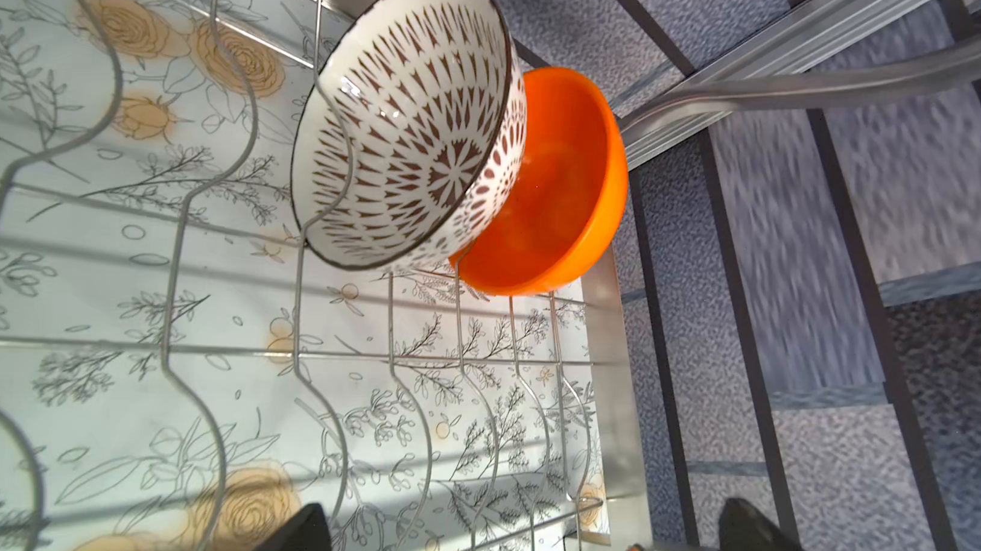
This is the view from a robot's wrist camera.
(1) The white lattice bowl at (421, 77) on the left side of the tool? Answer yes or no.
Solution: Yes.
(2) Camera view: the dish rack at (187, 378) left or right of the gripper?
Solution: Left.
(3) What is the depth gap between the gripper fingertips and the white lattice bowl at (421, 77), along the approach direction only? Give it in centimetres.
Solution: About 15.7 centimetres.
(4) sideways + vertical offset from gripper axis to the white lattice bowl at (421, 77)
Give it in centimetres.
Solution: 5.0 centimetres to the left, then 8.7 centimetres up.
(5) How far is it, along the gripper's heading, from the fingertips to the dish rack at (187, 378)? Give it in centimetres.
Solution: About 6.7 centimetres.
